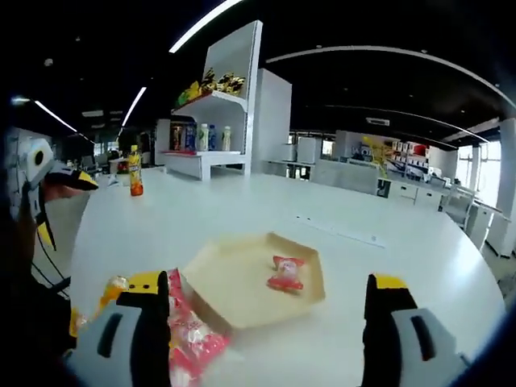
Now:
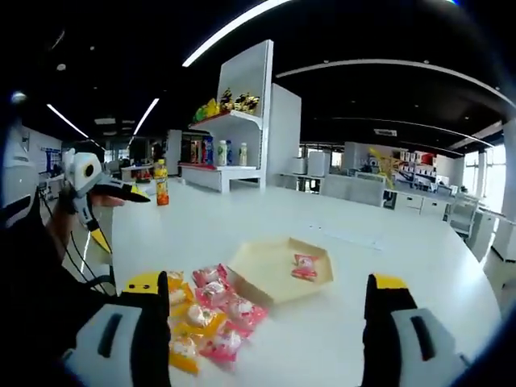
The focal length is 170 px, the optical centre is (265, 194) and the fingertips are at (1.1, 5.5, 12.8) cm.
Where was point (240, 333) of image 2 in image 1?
[191, 368]
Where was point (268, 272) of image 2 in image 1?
[237, 281]
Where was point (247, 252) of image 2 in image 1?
[212, 255]
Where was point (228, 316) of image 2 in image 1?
[178, 342]
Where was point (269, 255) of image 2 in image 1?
[241, 257]
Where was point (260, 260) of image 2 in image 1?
[228, 265]
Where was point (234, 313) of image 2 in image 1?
[183, 340]
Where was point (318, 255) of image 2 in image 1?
[304, 258]
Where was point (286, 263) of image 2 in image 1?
[262, 268]
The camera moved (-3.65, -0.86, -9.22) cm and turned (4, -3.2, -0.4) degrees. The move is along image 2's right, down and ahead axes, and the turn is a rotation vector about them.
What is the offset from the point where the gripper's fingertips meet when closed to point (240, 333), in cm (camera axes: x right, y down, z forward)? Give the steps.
In image 1: (191, 368)
Lens distortion: too large to triangulate
Depth ≈ 16.0 cm
Right of the camera ≈ -3.2 cm
Down from the camera ≈ 17.6 cm
From the fingertips = (right, down, depth) − fingertips = (-3.2, 17.6, 16.0) − (1.1, 5.5, 12.8) = (-4.3, 12.1, 3.2) cm
If I closed now, would that point be between the fingertips? no
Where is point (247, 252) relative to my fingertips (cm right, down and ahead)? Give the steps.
In image 1: (212, 255)
Lens distortion: too large to triangulate
Depth ≈ 36.3 cm
Right of the camera ≈ -3.9 cm
Down from the camera ≈ 13.1 cm
From the fingertips = (right, down, depth) − fingertips = (-3.9, 13.1, 36.3) − (1.1, 5.5, 12.8) = (-5.0, 7.6, 23.5) cm
If I closed now, would that point be between the fingertips? no
